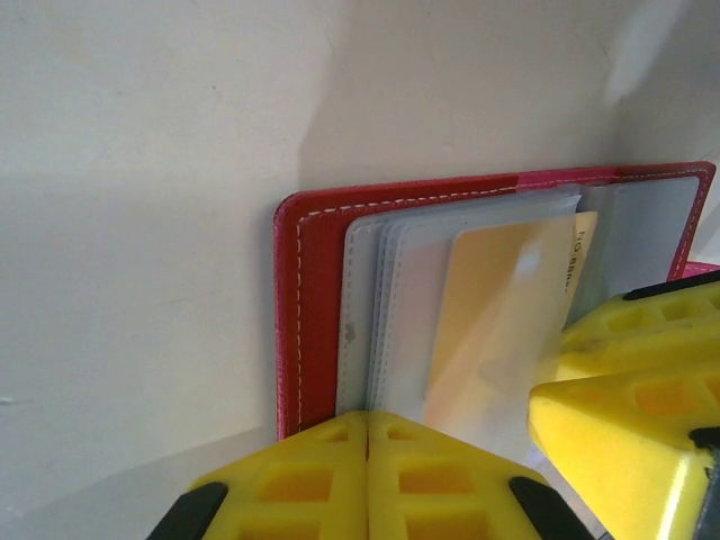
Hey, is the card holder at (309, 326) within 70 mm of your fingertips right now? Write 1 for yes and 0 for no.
1
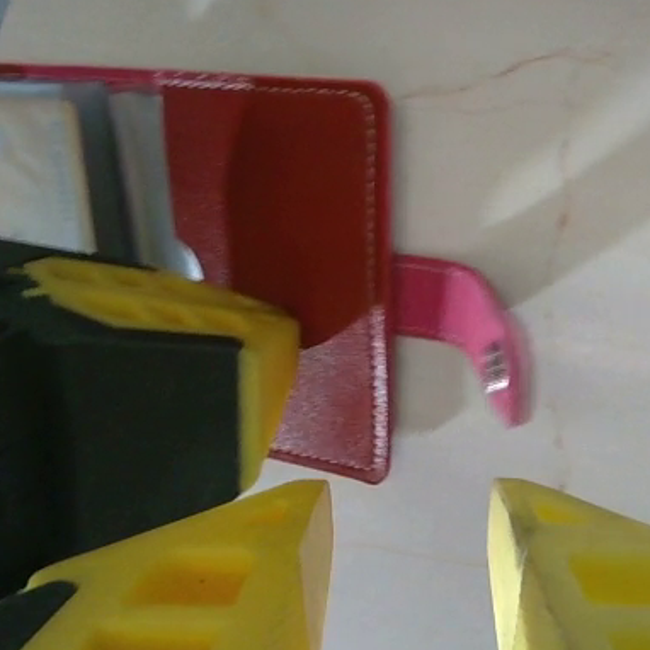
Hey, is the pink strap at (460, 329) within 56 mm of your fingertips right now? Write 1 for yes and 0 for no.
0
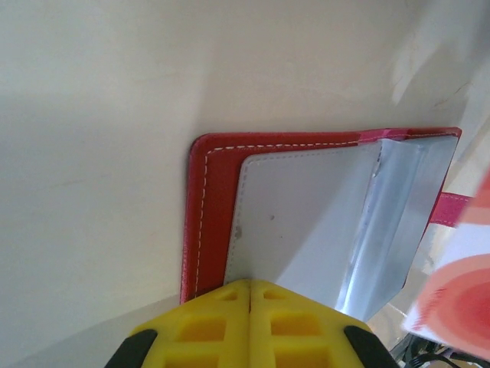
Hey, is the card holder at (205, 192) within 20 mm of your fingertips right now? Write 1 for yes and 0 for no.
0
